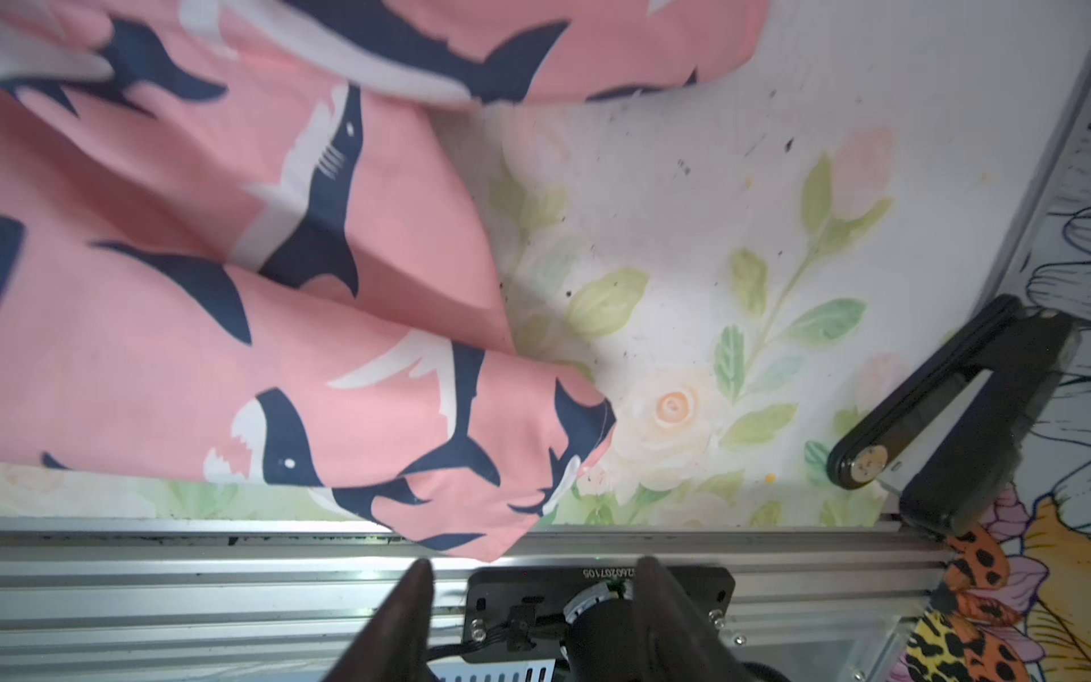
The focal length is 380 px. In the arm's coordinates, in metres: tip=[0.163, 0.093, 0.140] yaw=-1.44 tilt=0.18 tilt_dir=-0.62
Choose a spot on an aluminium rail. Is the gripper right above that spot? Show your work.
Aluminium rail: at (177, 591)
Spot straight below the gripper: (513, 436)
Error right in the picture: about -0.197 m
Error up in the picture: about -0.119 m
Picture right, in the arm's axes = (cos(yaw), sin(yaw)) = (cos(-1.44), sin(-1.44)) = (0.130, -0.991)
Picture up, in the arm's axes = (-sin(yaw), cos(yaw)) = (0.991, 0.130)
Move = error right * picture right + error up * picture up = -0.197 * (0.130, -0.991) + (-0.119) * (0.991, 0.130) = (-0.144, 0.180) m
Target = tip + move = (0.163, 0.093) + (-0.144, 0.180) = (0.019, 0.273) m
Distance to move = sqrt((-0.144)^2 + 0.180^2) = 0.231 m
Lined up (within 0.02 m)? 0.231 >= 0.02, so no
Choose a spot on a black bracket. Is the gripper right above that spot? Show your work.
Black bracket: at (944, 412)
Spot straight below the gripper: (513, 436)
Error right in the picture: about 0.294 m
Error up in the picture: about -0.037 m, ignoring height (the point only appears above the landing spot because of the viewpoint)
Picture right, in the arm's axes = (cos(yaw), sin(yaw)) = (cos(-1.44), sin(-1.44)) = (0.130, -0.991)
Picture up, in the arm's axes = (-sin(yaw), cos(yaw)) = (0.991, 0.130)
Move = error right * picture right + error up * picture up = 0.294 * (0.130, -0.991) + (-0.037) * (0.991, 0.130) = (0.002, -0.296) m
Target = tip + move = (0.163, 0.093) + (0.002, -0.296) = (0.165, -0.203) m
Distance to move = sqrt(0.002^2 + (-0.296)^2) = 0.296 m
Lined up (within 0.02 m)? 0.296 >= 0.02, so no
